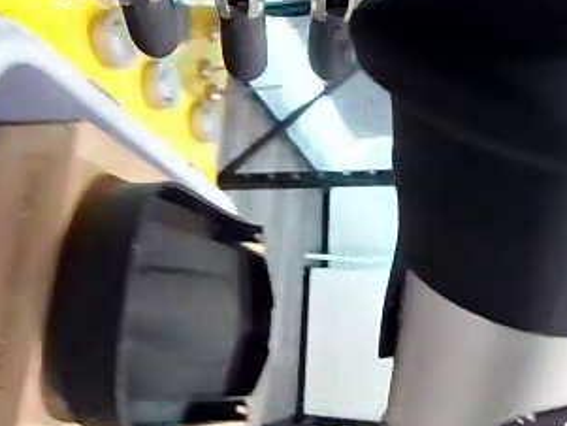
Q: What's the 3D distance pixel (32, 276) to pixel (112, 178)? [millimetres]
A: about 61 millimetres
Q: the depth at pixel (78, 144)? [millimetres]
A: about 279 millimetres
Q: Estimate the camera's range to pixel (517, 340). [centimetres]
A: about 9.3 centimetres
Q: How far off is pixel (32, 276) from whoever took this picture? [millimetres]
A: about 268 millimetres
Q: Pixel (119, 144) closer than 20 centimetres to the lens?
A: nope
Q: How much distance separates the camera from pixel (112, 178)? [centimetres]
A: about 30.3 centimetres
